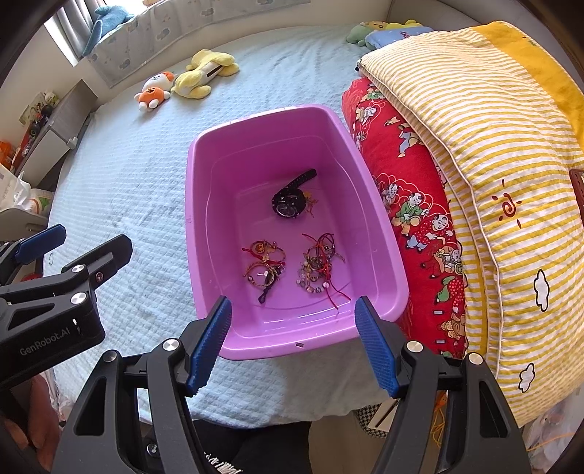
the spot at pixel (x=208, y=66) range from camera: 56.4 cm.
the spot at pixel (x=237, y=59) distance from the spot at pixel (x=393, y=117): 79.0 cm.
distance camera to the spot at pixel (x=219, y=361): 39.9 cm.
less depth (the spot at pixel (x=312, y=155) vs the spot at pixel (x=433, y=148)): The spot at pixel (x=433, y=148).
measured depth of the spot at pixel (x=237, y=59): 66.4 cm.
